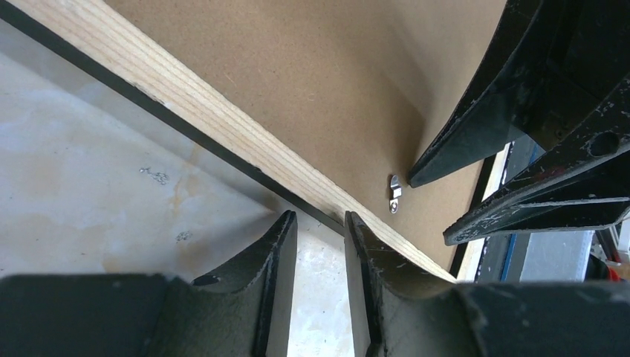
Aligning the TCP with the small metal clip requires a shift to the right.
